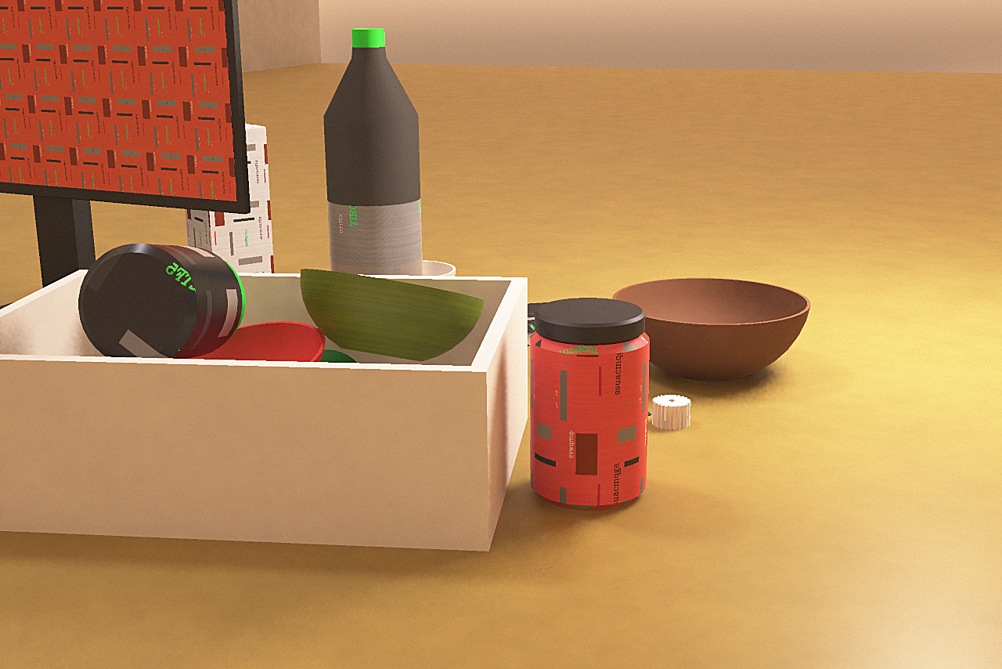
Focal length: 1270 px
* **the jar seen at <160, 301> depth estimate:** 845 mm
* **depth of the spot at <52, 82>:** 1262 mm
* **depth of the bowl seen at <717, 341>:** 1092 mm
* **far object the spot at <628, 660> vs the bottle seen at <373, 167>:** The bottle seen at <373, 167>
